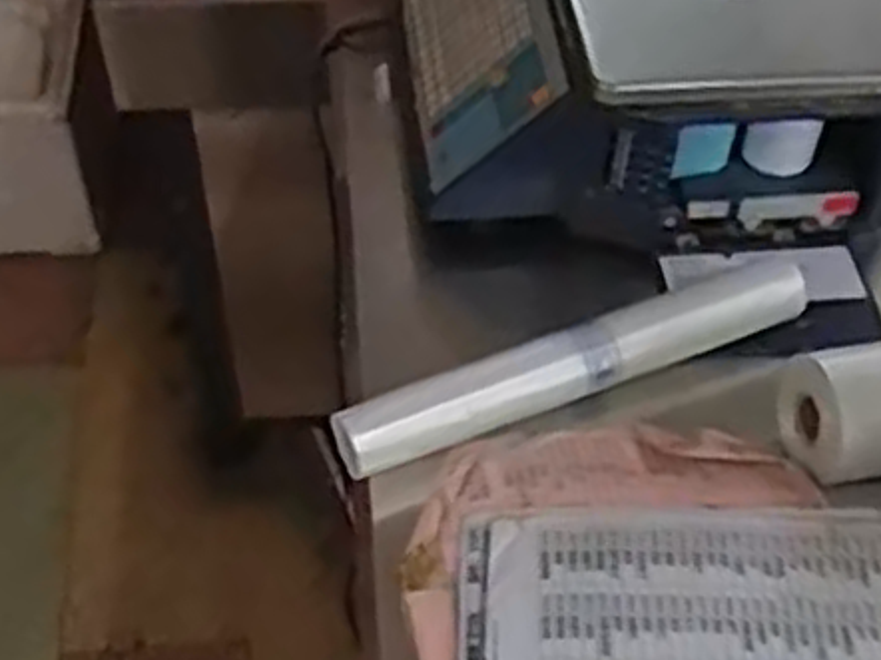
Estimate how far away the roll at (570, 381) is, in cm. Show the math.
Endpoints: (336, 452), (804, 280)
True size ≈ 35.2 cm
Size in the image = √((804 - 336)² + (452 - 280)²) = 499 px
Focal length ≈ 1230 px
Depth = focal length · true size / size in the image = 1230 · 35.2 / 499 = 86.8 cm
